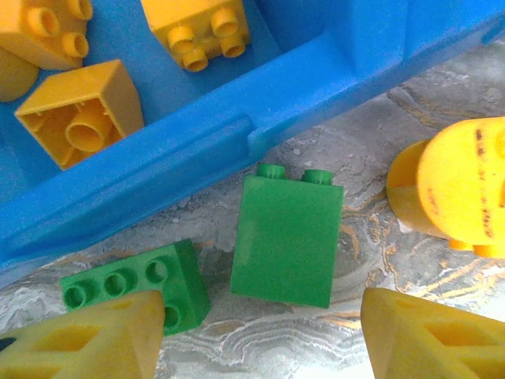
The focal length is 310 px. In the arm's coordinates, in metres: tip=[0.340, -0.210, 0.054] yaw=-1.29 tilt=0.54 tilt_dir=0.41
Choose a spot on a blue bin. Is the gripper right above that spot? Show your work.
Blue bin: at (198, 151)
Where the gripper would land: (261, 303)
Error right in the image ≈ -0.013 m
Error up in the image ≈ 0.043 m
Image right, in the arm's axes = (cos(yaw), sin(yaw)) = (cos(-1.29), sin(-1.29)) = (0.277, -0.961)
Image up, in the arm's axes = (-sin(yaw), cos(yaw)) = (0.961, 0.277)
Move = error right × image right + error up × image up = -0.013 × (0.277, -0.961) + 0.043 × (0.961, 0.277) = (0.038, 0.024) m
Target = tip + move = (0.340, -0.210) + (0.038, 0.024) = (0.378, -0.186) m
Length of the move = √(0.038² + 0.024²) = 0.045 m
Lined up (within 0.02 m)? 0.045 ≥ 0.02, so no
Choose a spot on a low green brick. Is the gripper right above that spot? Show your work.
Low green brick: at (130, 279)
Where the gripper would land: (261, 303)
Error right in the image ≈ -0.049 m
Error up in the image ≈ 0.005 m
Image right, in the arm's axes = (cos(yaw), sin(yaw)) = (cos(-1.29), sin(-1.29)) = (0.277, -0.961)
Image up, in the arm's axes = (-sin(yaw), cos(yaw)) = (0.961, 0.277)
Move = error right × image right + error up × image up = -0.049 × (0.277, -0.961) + 0.005 × (0.961, 0.277) = (-0.009, 0.048) m
Target = tip + move = (0.340, -0.210) + (-0.009, 0.048) = (0.331, -0.162) m
Length of the move = √((-0.009)² + 0.048²) = 0.049 m
Lined up (within 0.02 m)? 0.049 ≥ 0.02, so no
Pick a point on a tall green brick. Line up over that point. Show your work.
Tall green brick: at (286, 241)
Where the gripper would land: (261, 303)
Error right in the image ≈ 0.008 m
Error up in the image ≈ 0.020 m
Image right, in the arm's axes = (cos(yaw), sin(yaw)) = (cos(-1.29), sin(-1.29)) = (0.277, -0.961)
Image up, in the arm's axes = (-sin(yaw), cos(yaw)) = (0.961, 0.277)
Move = error right × image right + error up × image up = 0.008 × (0.277, -0.961) + 0.020 × (0.961, 0.277) = (0.021, -0.002) m
Target = tip + move = (0.340, -0.210) + (0.021, -0.002) = (0.361, -0.212) m
Length of the move = √(0.021² + (-0.002)²) = 0.021 m
Already lined up (within 0.02 m)? 0.021 ≥ 0.02, so no
